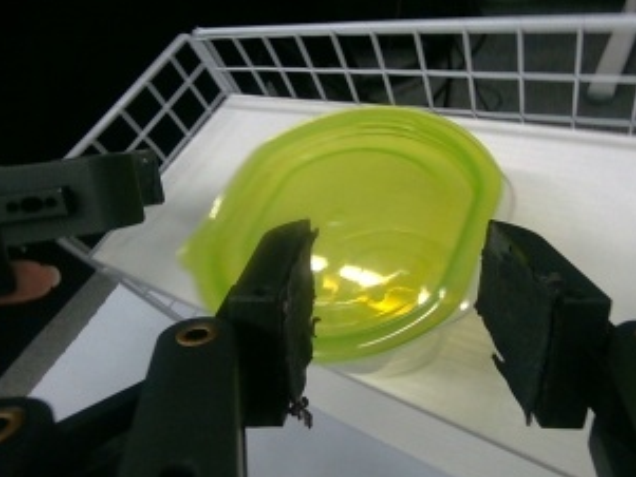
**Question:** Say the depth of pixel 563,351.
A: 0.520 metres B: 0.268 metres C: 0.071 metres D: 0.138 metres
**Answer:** C

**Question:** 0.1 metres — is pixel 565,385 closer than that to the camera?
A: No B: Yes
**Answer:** B

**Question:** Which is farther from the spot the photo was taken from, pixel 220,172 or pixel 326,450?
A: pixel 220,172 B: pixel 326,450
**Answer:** B

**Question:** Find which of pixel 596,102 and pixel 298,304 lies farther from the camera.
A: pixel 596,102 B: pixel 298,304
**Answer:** A

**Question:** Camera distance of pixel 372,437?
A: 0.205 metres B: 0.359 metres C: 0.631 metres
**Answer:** B

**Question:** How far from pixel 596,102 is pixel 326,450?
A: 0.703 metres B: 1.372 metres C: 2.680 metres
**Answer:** B

